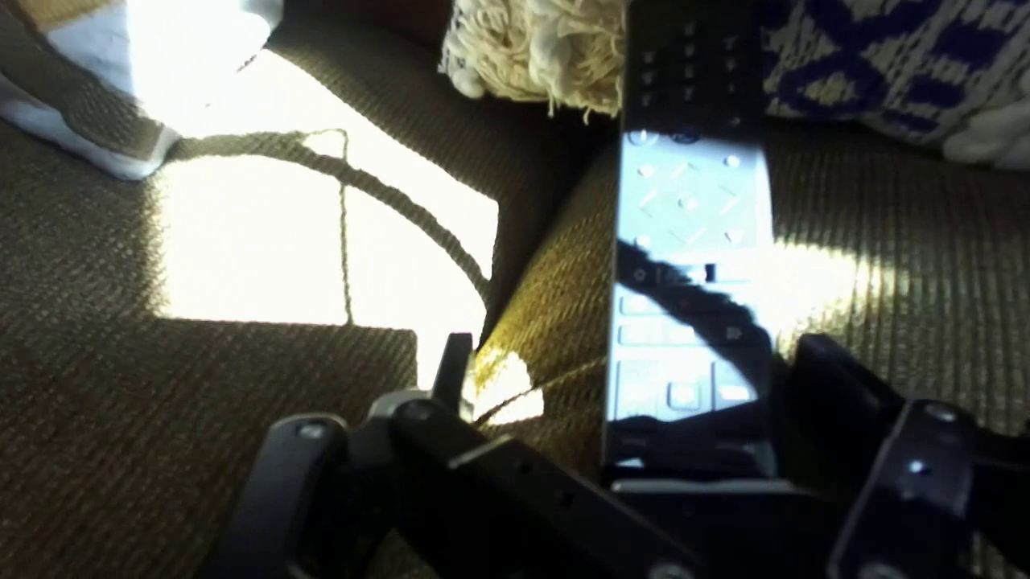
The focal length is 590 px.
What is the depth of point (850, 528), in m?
0.076
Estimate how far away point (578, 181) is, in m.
0.312
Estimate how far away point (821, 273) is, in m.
0.180
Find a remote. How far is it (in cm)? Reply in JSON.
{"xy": [692, 348], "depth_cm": 15.9}
